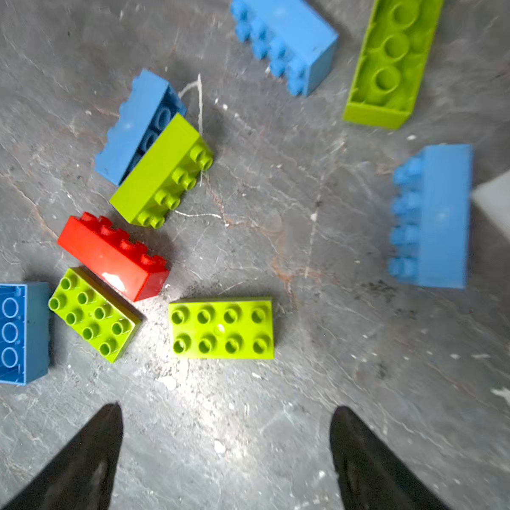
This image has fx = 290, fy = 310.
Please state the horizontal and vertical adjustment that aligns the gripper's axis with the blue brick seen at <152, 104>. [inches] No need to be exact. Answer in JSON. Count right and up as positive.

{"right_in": -2, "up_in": 3}

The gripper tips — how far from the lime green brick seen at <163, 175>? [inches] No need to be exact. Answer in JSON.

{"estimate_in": 5}

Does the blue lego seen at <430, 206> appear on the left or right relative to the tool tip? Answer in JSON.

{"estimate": "right"}

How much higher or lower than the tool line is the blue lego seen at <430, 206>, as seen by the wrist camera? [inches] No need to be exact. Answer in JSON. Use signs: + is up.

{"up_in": 2}

